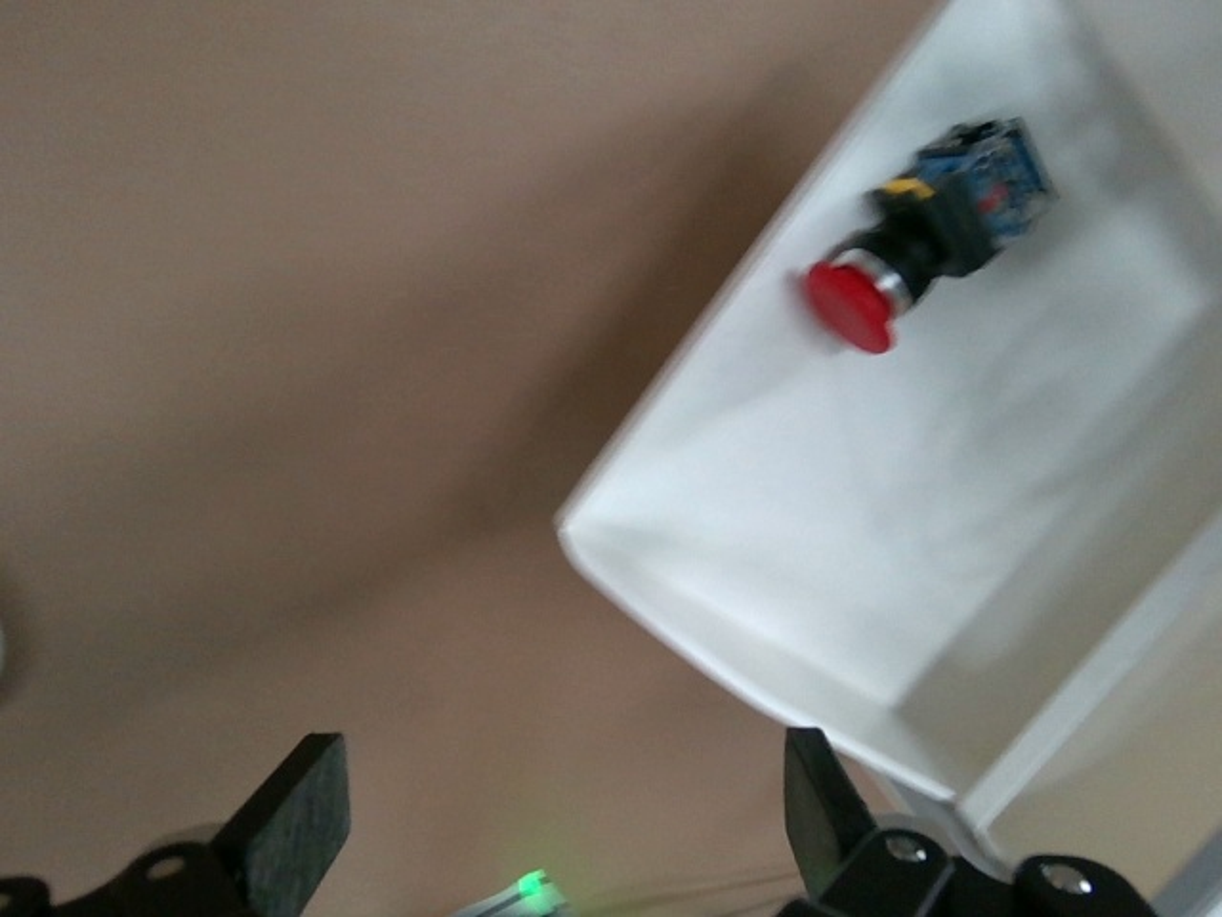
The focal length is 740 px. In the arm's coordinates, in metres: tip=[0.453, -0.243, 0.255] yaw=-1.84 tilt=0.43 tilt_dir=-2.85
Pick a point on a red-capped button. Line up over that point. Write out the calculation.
Red-capped button: at (846, 300)
Spot straight below the gripper: (479, 380)
Offset right in the image ≈ 0.112 m
Offset up in the image ≈ 0.071 m
Image right, in the arm's axes = (cos(yaw), sin(yaw)) = (cos(-1.84), sin(-1.84)) = (-0.266, -0.964)
Image up, in the arm's axes = (-sin(yaw), cos(yaw)) = (0.964, -0.266)
Move = offset right × image right + offset up × image up = 0.112 × (-0.266, -0.964) + 0.071 × (0.964, -0.266) = (0.039, -0.127) m
New position = tip + move = (0.453, -0.243) + (0.039, -0.127) = (0.492, -0.370) m
Distance to move = √(0.039² + (-0.127)²) = 0.133 m
Already lined up (within 0.02 m)? 0.133 ≥ 0.02, so no
